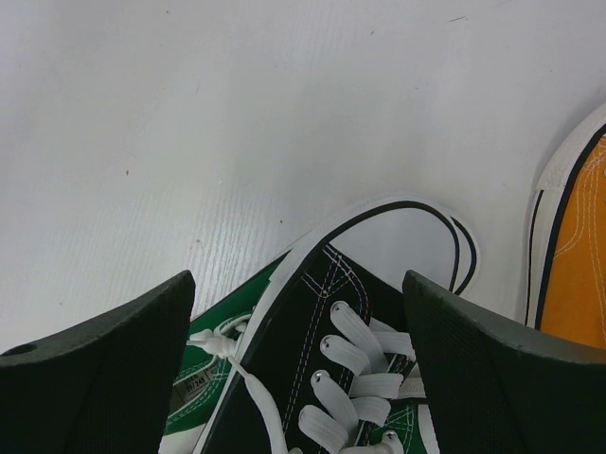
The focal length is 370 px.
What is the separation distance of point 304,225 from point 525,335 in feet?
0.674

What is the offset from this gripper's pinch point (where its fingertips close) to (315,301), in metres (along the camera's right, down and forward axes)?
(0.009, 0.016, 0.036)

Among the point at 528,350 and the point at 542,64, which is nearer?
the point at 528,350

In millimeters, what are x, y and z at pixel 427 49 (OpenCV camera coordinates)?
(95, -135, 277)

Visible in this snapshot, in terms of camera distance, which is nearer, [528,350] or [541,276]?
[528,350]

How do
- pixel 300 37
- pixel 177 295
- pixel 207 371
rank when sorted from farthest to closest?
1. pixel 300 37
2. pixel 207 371
3. pixel 177 295

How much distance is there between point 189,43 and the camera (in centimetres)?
30.2

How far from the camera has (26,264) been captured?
308mm

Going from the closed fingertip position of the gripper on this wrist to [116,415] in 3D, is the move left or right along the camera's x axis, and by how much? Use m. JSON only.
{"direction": "left", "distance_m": 0.041}

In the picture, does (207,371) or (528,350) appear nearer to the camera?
(528,350)

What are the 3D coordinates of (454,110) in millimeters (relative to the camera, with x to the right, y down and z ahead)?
(113, -87, 271)

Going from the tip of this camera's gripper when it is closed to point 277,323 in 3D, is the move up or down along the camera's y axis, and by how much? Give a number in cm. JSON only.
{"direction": "down", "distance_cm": 2.8}

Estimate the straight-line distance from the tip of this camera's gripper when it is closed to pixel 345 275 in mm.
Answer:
43

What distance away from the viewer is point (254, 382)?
0.172 m

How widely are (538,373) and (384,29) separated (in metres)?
0.283

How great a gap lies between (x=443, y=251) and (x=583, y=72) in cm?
16.2

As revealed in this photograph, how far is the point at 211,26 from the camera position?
0.987 ft

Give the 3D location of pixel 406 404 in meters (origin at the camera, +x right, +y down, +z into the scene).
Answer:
(0.067, 0.112, 0.233)

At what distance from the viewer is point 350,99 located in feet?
0.925

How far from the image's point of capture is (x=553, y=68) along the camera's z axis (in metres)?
0.264

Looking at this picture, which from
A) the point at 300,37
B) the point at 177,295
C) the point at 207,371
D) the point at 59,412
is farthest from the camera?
the point at 300,37

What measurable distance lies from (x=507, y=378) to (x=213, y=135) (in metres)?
0.269

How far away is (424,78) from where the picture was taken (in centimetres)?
27.6

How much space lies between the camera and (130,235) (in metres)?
0.298

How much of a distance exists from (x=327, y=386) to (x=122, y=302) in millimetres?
206

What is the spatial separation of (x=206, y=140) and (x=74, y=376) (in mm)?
247

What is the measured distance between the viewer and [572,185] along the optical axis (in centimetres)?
23.0
